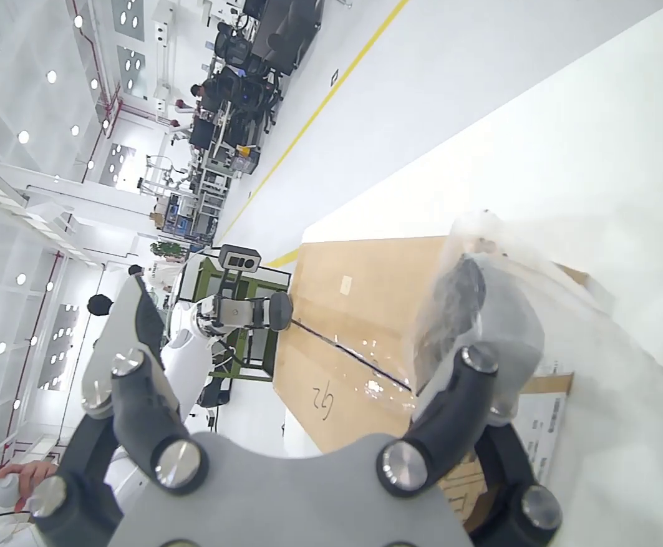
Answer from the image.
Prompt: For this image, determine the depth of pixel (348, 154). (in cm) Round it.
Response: Estimated at 208 cm.

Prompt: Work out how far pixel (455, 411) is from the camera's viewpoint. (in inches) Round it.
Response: Looks like 3 in.

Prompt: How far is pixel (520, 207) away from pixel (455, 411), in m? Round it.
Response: My estimate is 0.36 m.

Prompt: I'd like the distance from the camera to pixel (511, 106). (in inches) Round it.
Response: Pixel (511, 106) sits about 15 in away.

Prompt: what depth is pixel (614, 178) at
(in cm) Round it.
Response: Maybe 27 cm.

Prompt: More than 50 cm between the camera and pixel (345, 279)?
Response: no

